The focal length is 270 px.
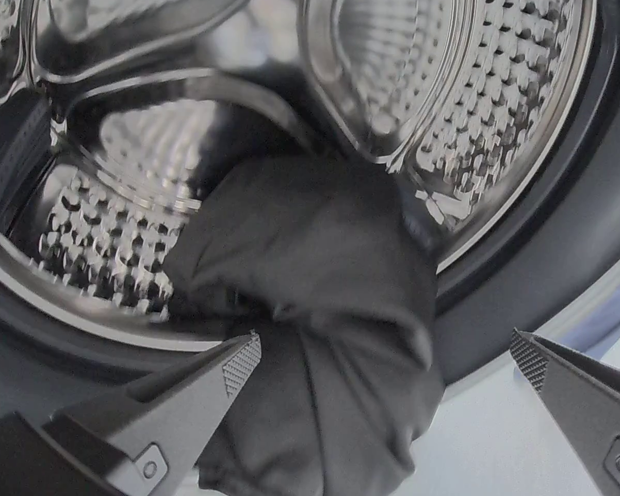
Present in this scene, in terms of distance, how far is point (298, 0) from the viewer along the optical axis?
0.178 meters

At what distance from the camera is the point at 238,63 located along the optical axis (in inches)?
8.62

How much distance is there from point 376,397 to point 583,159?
0.580 ft

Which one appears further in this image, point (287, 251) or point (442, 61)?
point (442, 61)

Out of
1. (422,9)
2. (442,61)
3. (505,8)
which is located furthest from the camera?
(442,61)

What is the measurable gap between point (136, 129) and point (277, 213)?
216 millimetres

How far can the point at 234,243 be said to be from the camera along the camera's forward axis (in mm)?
198

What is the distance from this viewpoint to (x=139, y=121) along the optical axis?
0.853 feet

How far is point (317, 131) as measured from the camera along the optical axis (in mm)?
305

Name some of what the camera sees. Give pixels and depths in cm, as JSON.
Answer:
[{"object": "drum", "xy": [380, 13], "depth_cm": 21.2}, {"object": "black garment", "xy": [319, 272], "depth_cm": 15.8}]

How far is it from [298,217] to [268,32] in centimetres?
17.7

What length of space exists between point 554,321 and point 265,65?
12.13 inches

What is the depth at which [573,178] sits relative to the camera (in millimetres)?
95

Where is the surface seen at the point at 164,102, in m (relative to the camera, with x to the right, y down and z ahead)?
(-0.161, -0.142, 0.247)

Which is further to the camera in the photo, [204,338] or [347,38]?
[347,38]

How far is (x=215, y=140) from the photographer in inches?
11.79

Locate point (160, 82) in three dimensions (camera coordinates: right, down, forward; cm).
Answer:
(-15.8, -15.3, 22.5)

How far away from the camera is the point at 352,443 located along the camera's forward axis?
0.444ft
